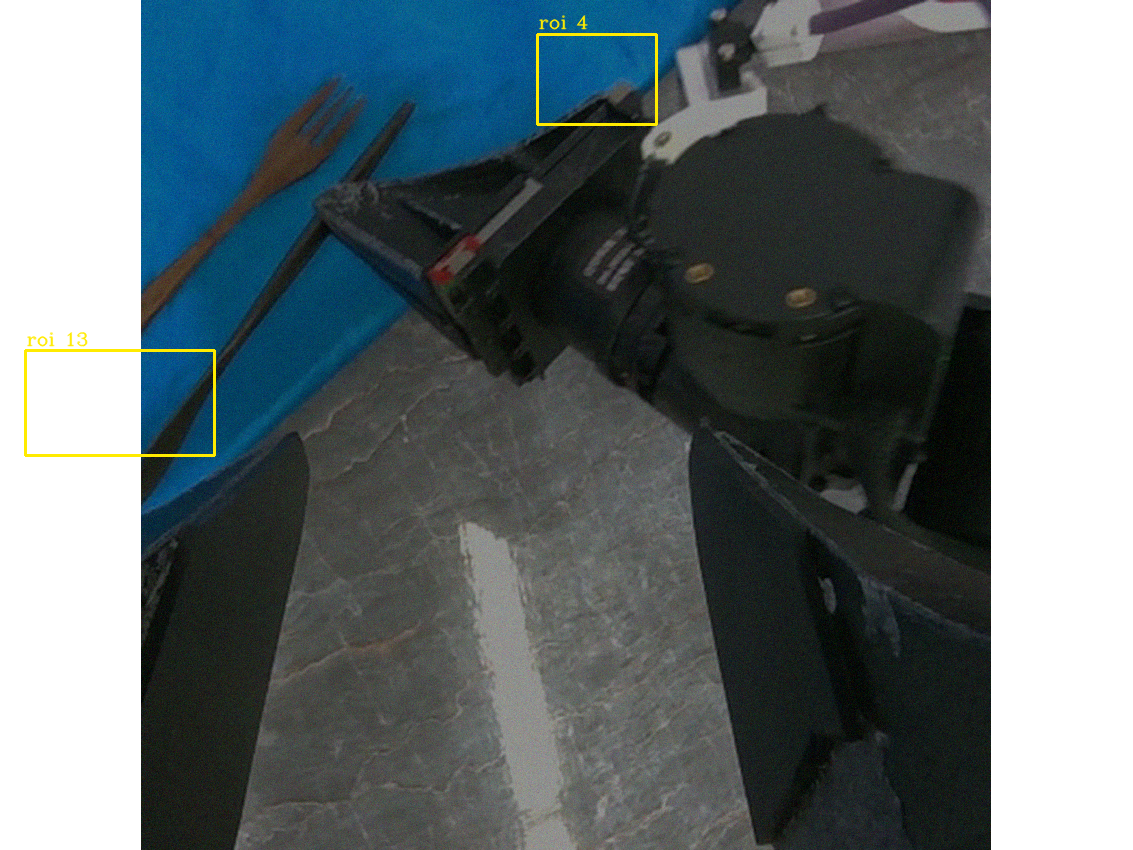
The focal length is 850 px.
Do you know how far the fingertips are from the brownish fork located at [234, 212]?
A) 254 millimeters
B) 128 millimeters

A

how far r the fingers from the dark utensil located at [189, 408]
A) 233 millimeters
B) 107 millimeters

A

